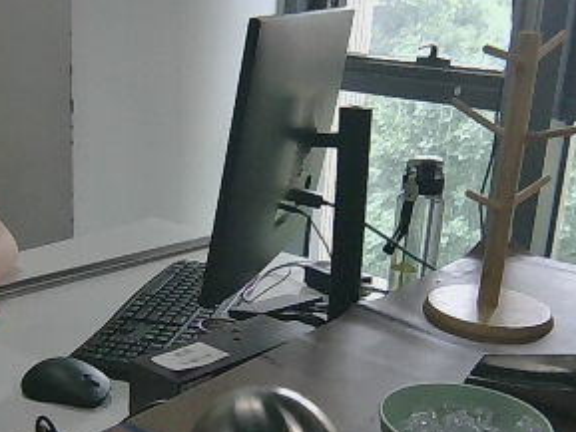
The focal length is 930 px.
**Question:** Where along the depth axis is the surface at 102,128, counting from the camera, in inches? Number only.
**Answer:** 98.8

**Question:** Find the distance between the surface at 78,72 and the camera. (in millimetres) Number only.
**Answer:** 2395

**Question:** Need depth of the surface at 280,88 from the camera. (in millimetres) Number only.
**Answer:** 1051

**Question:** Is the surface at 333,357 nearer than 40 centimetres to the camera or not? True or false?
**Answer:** False

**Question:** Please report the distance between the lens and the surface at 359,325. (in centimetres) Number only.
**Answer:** 109.9

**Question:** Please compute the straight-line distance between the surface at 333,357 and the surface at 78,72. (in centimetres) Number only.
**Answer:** 160.4

